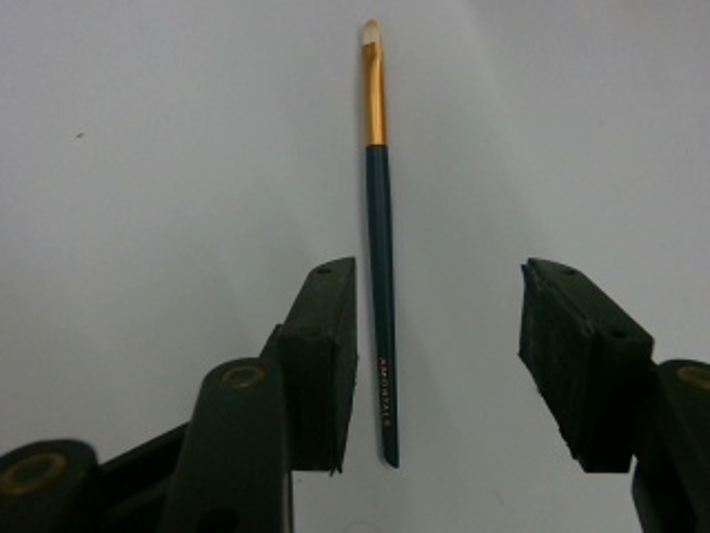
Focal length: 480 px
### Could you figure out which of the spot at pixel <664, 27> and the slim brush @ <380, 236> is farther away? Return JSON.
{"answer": "spot at pixel <664, 27>"}

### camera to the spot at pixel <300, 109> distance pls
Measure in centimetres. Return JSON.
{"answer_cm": 16.1}

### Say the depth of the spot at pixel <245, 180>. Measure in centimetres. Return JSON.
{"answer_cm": 15.7}

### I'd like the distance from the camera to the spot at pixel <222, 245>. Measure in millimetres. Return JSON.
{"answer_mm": 155}

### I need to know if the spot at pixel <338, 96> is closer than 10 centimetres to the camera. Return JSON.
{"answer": false}

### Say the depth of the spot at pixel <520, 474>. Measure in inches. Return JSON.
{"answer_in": 6.9}

